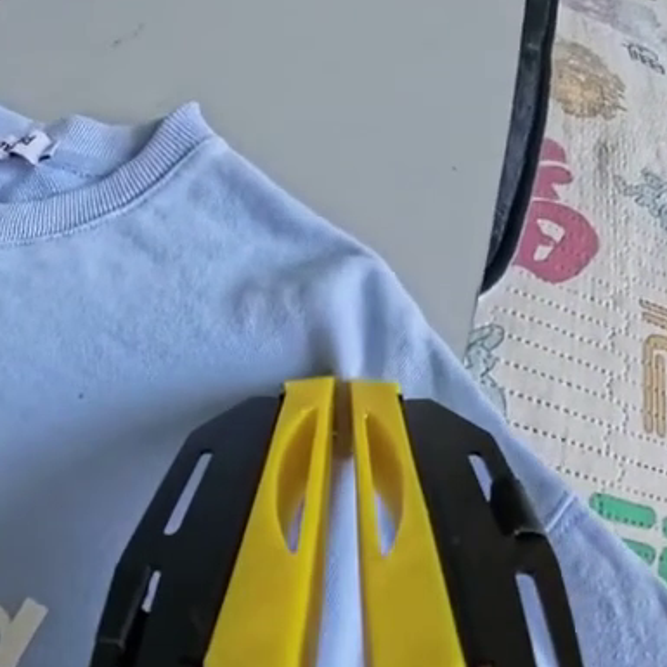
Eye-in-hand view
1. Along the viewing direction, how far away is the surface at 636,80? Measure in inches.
14.6 inches
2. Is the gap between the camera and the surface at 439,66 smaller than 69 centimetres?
yes
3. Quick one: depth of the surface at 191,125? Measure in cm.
21.8 centimetres
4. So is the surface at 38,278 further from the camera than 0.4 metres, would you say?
no
